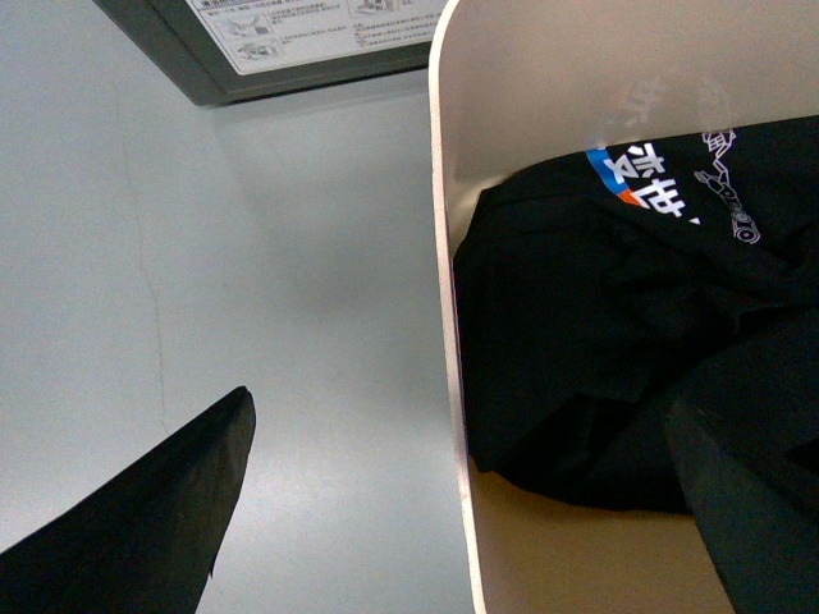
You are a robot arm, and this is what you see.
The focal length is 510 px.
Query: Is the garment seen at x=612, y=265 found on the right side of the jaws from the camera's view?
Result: Yep
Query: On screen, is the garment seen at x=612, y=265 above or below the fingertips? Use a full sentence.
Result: In the photo, the garment seen at x=612, y=265 is above the fingertips.
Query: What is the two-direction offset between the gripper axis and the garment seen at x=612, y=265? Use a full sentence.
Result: To line the gripper up with the garment seen at x=612, y=265 in its own frame, it should move 12.0 centimetres right and 6.9 centimetres down.
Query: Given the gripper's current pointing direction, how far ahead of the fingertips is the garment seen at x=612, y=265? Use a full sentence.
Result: Along the gripper's pointing direction, the garment seen at x=612, y=265 lies ahead of the fingertips by 21.8 centimetres.
